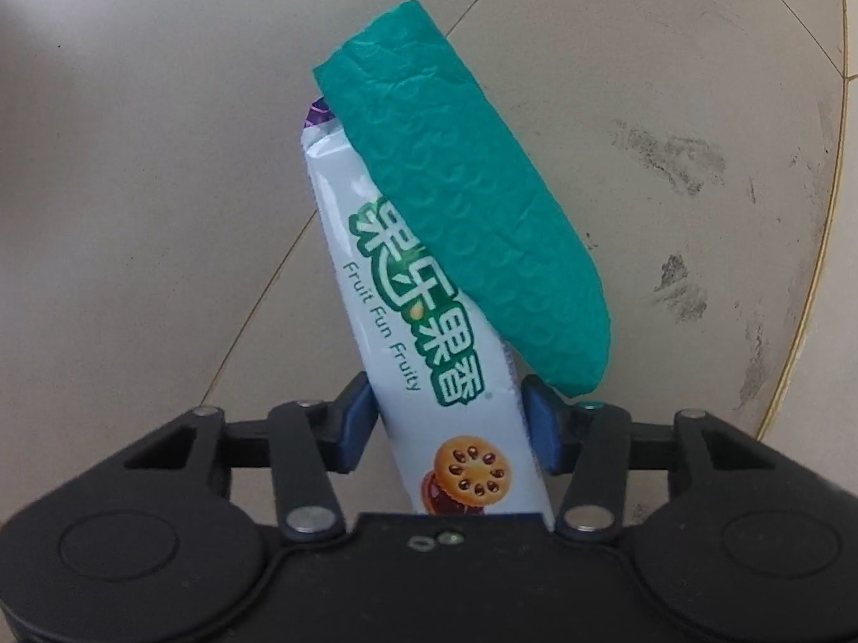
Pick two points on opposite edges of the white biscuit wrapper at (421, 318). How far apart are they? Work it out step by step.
True size ~ 3.3 cm
Endpoints: (356, 341), (472, 301)
Size in pixels = sqrt((472 - 356)**2 + (341 - 301)**2) = 123 px
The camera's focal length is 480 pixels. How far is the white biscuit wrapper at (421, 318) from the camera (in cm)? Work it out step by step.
Depth = focal length * true size / size in pixels = 480 * 3.3 / 123 = 12.9 cm
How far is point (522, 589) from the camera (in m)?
0.046
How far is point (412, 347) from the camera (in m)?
0.123
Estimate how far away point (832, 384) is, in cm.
22.9
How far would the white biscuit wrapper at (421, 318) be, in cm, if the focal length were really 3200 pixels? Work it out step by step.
Depth = focal length * true size / size in pixels = 3200 * 3.3 / 123 = 85.9 cm
